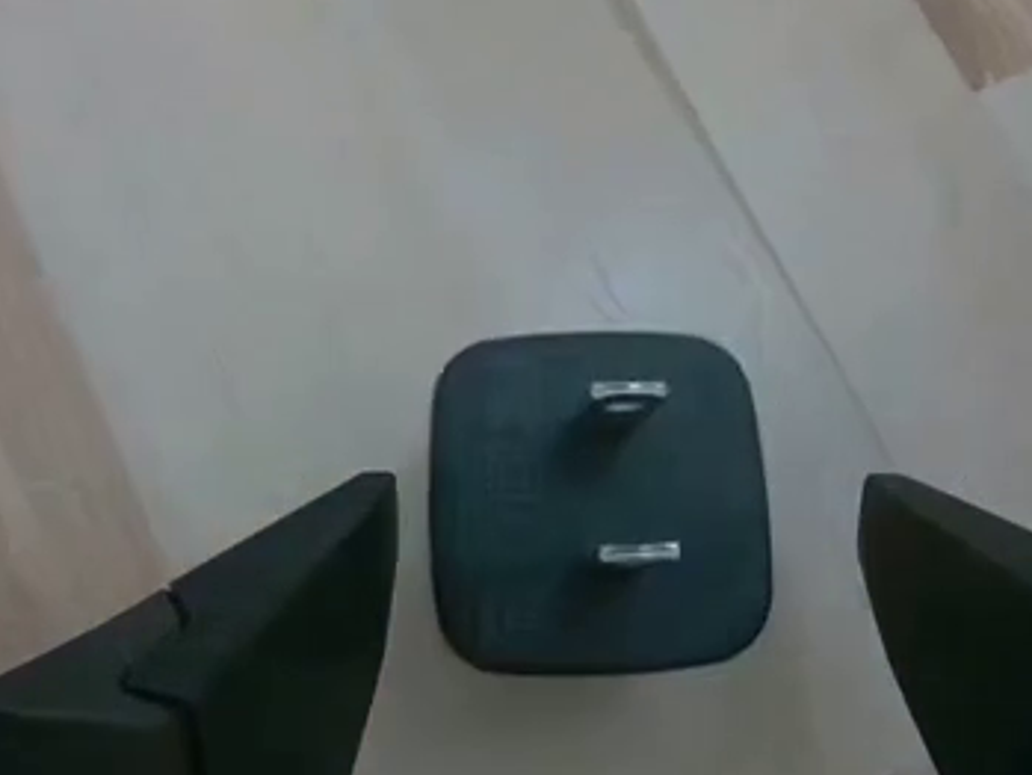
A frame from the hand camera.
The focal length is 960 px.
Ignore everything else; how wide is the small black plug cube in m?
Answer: 0.032
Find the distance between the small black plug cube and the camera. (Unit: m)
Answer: 0.087
